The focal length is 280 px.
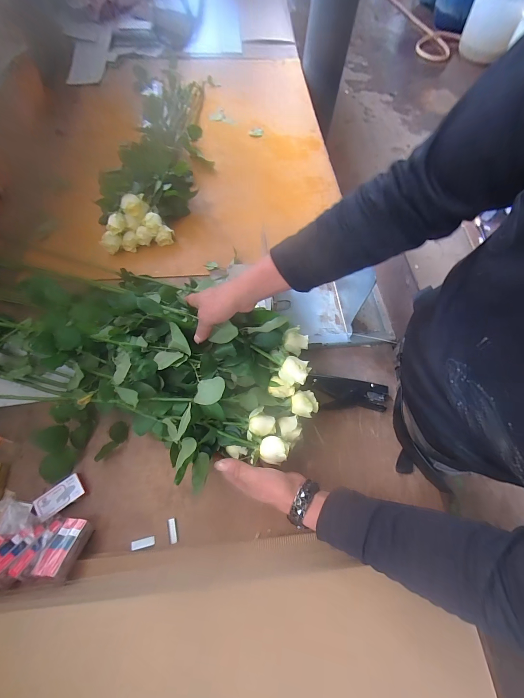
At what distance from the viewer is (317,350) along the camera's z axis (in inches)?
23.11

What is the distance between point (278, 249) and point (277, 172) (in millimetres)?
574

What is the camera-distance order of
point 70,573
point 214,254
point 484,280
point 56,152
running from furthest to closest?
point 56,152
point 214,254
point 70,573
point 484,280

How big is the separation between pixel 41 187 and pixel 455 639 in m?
1.17

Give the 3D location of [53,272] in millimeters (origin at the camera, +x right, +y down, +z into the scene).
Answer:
(-447, -164, 606)

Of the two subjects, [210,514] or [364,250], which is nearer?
[364,250]

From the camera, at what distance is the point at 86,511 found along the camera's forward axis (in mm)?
457

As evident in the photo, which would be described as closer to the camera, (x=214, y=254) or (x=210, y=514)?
(x=210, y=514)

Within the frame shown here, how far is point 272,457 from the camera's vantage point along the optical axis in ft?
1.38

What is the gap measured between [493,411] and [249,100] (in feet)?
4.11

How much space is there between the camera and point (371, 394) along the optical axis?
1.774 feet

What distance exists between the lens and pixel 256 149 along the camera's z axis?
0.86 m

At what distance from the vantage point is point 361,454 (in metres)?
0.52

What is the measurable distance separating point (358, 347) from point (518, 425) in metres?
0.40

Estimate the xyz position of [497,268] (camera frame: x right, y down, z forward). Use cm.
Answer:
(18.0, -6.1, 21.5)

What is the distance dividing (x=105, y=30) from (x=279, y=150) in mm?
790

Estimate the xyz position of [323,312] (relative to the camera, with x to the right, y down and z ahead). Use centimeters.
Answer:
(13.3, -7.8, 61.2)

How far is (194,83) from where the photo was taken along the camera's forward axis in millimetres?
922

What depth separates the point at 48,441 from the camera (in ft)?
1.46

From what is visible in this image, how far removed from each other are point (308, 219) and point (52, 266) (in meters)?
0.63

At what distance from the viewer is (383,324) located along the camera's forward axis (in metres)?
0.60

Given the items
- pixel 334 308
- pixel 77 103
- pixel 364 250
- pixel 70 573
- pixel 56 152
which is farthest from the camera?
pixel 77 103

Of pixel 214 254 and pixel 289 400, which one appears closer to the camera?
pixel 289 400
